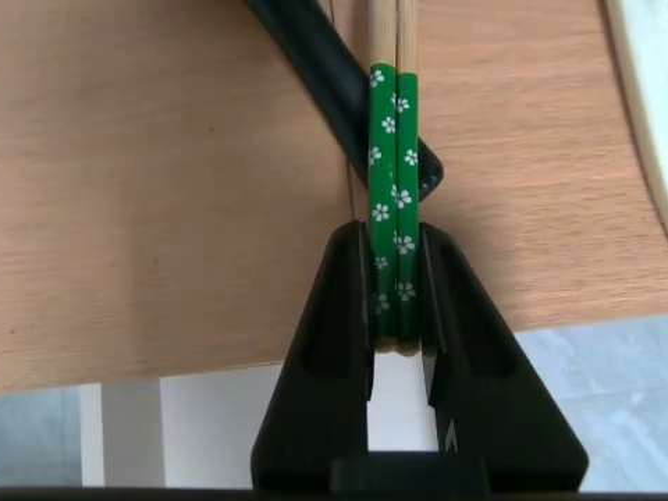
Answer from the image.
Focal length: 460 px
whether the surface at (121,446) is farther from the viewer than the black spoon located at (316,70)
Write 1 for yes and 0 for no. 1
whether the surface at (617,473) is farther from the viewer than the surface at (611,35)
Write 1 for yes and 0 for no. 1
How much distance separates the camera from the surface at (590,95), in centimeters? Around 16.9 cm.
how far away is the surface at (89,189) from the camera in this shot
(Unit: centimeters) Close to 16.1 cm.
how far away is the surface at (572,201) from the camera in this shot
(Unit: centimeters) Roughly 16.3 cm.
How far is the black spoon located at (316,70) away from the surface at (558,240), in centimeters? Around 10.5 cm.
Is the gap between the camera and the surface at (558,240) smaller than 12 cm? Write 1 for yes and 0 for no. 0
